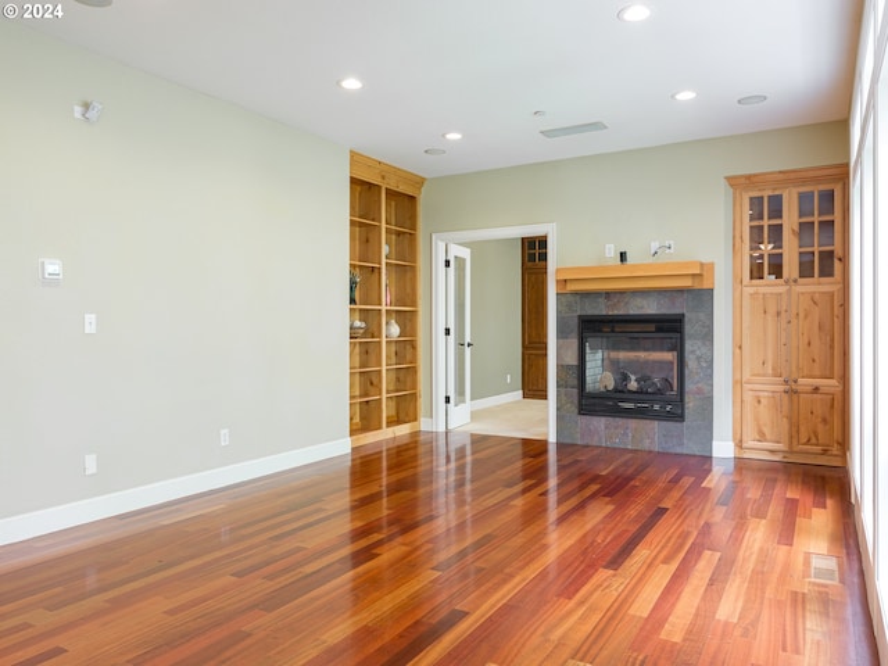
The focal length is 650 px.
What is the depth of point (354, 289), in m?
6.500
